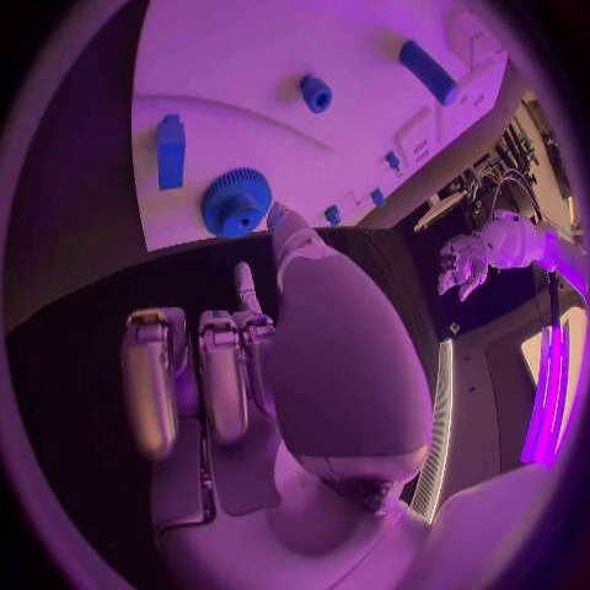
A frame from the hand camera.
Tell me the distance from the viewpoint to the gear @ <236, 203>. In m, please.
0.113m

Distance from camera: which is greater, point <412, 161> or point <248, 187>?
Point <412, 161>

What distance is there between point <320, 155> and point <325, 192> in m?
0.064m

Is point <380, 181> or is point <320, 155> the farther one from the camera?
Point <380, 181>

Distance of point <408, 149> from the lens in m?
0.150m

depth check: point <325, 192> beyond point <186, 171>? (Y/N)
Y

Roughly how far is point <248, 187> from the gear @ <236, 203> in the actual scene in m?
0.014m

For the log: distance between point <412, 161> and point <186, 171> in m?
0.286m

